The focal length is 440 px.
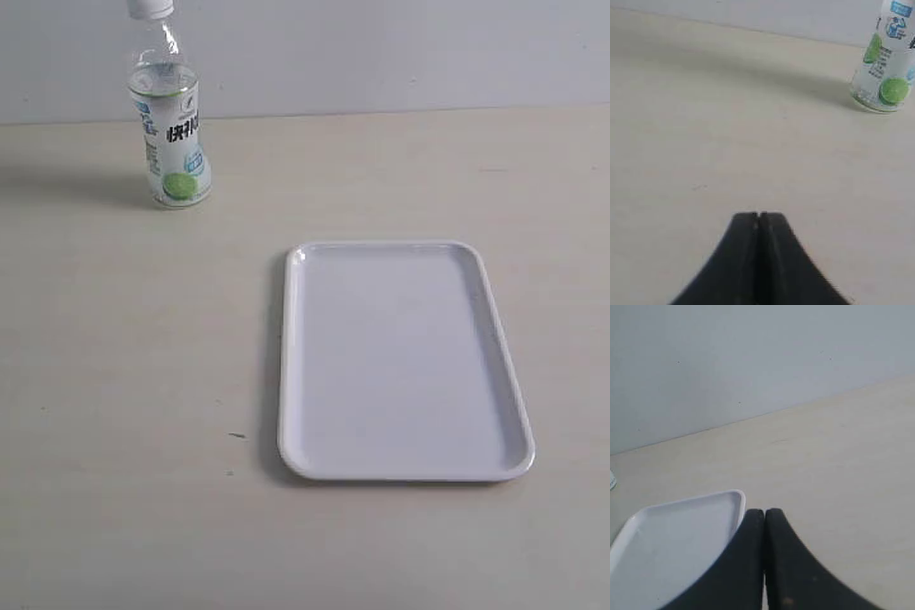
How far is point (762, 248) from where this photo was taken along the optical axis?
0.10 meters

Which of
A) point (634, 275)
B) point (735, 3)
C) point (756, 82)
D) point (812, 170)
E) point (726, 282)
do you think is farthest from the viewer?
point (735, 3)

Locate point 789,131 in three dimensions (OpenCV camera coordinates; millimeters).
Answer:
(28, -23, 471)

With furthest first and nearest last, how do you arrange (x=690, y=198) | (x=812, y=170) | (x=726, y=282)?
(x=812, y=170), (x=690, y=198), (x=726, y=282)

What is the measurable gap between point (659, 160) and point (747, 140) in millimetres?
92

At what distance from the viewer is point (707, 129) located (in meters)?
0.45

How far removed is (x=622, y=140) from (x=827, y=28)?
0.38m

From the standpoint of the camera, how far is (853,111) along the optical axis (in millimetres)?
527

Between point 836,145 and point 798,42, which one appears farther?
point 798,42

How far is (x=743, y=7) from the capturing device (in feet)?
2.11

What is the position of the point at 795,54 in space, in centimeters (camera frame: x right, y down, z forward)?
(4.7, -13.9, 62.2)

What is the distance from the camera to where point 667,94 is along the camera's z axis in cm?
48.6

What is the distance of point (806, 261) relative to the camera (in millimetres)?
94

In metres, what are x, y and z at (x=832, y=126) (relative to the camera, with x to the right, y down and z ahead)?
(0.078, -0.029, 0.493)

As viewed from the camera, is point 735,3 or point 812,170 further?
point 735,3

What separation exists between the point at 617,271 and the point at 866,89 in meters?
0.35

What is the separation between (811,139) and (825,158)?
3.1 cm

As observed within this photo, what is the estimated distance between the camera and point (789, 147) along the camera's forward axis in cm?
44.8

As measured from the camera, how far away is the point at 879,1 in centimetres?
63.8

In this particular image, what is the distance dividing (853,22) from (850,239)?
0.40m

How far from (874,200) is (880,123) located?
0.448 feet

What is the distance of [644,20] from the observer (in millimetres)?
625

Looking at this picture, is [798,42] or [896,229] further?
[798,42]
